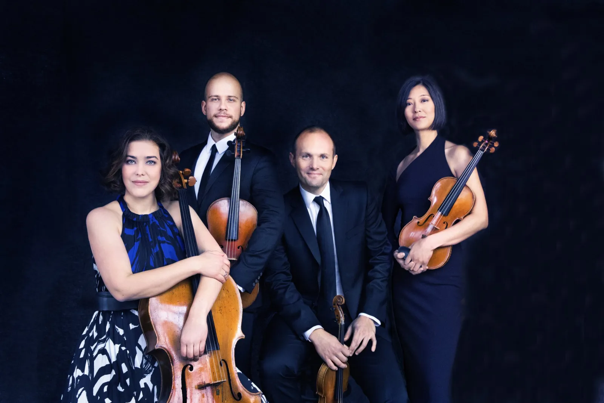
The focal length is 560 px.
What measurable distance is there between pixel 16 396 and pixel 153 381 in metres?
1.84

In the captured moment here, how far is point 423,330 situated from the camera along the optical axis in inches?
108

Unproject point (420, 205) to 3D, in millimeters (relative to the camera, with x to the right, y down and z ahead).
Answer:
(590, 21, 2781)

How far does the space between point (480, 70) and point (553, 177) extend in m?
0.83

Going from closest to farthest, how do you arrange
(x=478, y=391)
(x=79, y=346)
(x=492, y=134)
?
(x=79, y=346) < (x=492, y=134) < (x=478, y=391)

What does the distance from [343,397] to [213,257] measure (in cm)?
95

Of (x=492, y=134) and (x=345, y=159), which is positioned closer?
(x=492, y=134)

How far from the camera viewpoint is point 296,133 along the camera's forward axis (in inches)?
147

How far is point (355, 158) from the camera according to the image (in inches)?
148

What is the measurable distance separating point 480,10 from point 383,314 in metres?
2.18

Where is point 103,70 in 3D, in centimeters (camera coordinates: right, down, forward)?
(-127, -84, 358)

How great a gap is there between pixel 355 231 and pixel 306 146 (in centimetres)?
48

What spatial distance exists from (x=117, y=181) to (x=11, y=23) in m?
1.80

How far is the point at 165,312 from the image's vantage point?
1961 mm

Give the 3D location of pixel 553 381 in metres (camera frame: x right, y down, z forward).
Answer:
(1.51, 1.08, 3.35)

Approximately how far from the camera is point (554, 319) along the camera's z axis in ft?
11.1

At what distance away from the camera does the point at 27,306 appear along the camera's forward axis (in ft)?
11.1

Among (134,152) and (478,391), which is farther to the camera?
(478,391)

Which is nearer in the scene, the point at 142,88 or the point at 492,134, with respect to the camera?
the point at 492,134

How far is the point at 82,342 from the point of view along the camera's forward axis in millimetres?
2111

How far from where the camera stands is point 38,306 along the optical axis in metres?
3.40

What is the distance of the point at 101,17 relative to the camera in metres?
3.59

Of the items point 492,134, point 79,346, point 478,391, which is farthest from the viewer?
point 478,391
